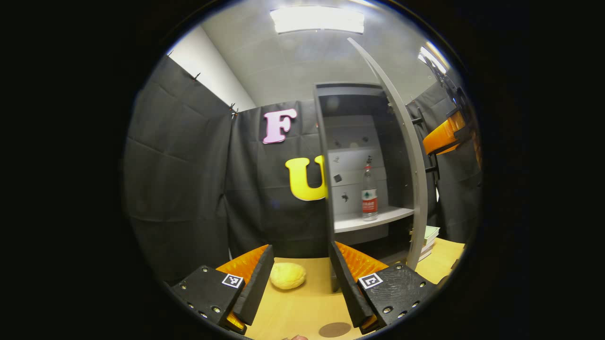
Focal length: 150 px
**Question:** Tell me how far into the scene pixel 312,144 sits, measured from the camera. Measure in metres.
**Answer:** 1.038 m

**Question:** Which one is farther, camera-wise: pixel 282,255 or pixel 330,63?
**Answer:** Pixel 330,63

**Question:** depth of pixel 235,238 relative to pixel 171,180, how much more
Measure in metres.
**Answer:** 0.316 m

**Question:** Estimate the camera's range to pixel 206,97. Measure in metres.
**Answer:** 1.029 m

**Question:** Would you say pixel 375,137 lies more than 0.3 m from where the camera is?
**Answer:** Yes

